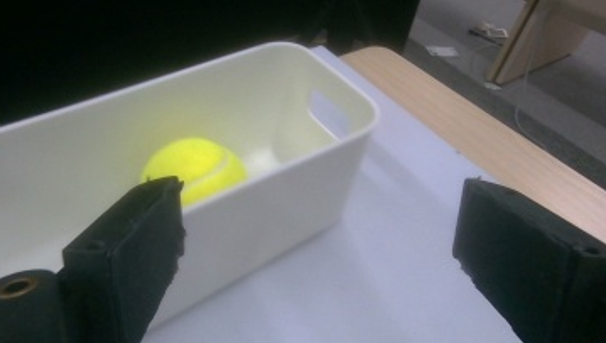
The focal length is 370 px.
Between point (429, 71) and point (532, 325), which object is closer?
point (532, 325)

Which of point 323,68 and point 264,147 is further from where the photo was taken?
point 264,147

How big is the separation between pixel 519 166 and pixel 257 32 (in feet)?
3.973

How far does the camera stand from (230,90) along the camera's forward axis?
24.2 cm

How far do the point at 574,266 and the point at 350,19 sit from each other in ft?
4.762

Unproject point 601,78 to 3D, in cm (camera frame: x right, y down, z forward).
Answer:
(129.8, -40.5, 165.5)

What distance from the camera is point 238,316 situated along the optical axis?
8.49 inches

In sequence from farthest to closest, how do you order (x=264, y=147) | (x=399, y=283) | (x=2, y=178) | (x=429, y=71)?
1. (x=429, y=71)
2. (x=264, y=147)
3. (x=399, y=283)
4. (x=2, y=178)

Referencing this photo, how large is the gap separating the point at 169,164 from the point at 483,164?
0.277 metres

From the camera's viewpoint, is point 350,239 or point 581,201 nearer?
point 350,239

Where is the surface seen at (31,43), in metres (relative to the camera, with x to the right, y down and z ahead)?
(-0.748, -0.353, 0.965)

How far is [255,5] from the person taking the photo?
1295mm

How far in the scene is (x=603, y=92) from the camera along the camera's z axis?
1588 millimetres

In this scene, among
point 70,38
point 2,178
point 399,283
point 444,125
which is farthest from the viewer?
point 70,38

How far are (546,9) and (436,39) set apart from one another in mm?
511

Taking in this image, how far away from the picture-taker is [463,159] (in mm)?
318

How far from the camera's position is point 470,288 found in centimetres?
23.9

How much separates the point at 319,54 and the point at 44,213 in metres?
0.311

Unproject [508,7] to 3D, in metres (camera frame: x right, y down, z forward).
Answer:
(1.122, -0.895, 2.050)

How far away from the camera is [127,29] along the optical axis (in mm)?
1092

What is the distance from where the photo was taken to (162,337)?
0.205 m

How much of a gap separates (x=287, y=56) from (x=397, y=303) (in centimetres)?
17.5

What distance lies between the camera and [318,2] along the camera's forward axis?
1.447 m
